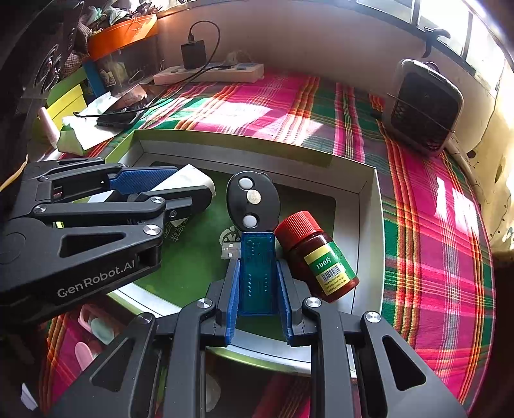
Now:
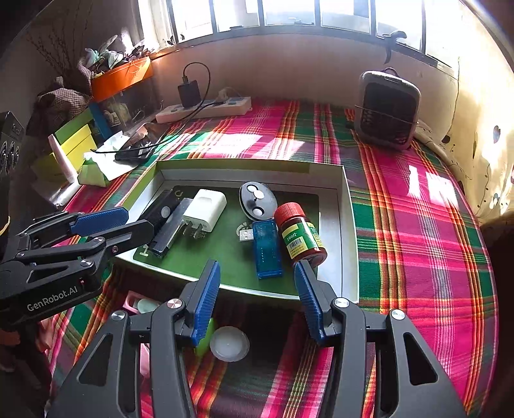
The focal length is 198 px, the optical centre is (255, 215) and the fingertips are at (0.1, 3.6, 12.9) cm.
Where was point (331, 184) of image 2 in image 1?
[353, 186]
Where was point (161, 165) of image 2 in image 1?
[140, 135]
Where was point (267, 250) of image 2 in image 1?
[258, 279]
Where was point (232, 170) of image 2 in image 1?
[227, 149]
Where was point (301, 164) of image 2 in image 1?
[319, 155]
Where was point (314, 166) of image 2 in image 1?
[337, 162]
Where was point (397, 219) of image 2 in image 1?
[422, 245]
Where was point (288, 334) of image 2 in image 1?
[265, 391]
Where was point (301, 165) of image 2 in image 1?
[319, 156]
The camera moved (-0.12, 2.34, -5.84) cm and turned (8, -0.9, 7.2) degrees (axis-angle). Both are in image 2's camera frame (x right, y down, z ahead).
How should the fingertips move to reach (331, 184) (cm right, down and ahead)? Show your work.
Match in image 1: (353, 186)
Lens distortion: too large to triangulate
Estimated depth ≈ 21.6 cm
Right of the camera ≈ 8.7 cm
Down from the camera ≈ -3.6 cm
Offset = (right, down, depth) - fingertips = (8.7, -3.6, 21.6) - (0.1, 3.6, 12.9) = (8.6, -7.2, 8.7) cm
If I closed now, would that point be between the fingertips? no
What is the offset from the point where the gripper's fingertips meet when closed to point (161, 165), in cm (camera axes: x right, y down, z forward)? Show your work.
Match in image 1: (140, 135)
Lens distortion: too large to triangulate
Estimated depth ≈ 24.8 cm
Right of the camera ≈ -13.1 cm
Down from the camera ≈ -7.0 cm
Offset = (right, down, depth) - fingertips = (-13.1, -7.0, 24.8) - (0.1, 3.6, 12.9) = (-13.2, -10.6, 11.9) cm
If I closed now, would that point be between the fingertips? no
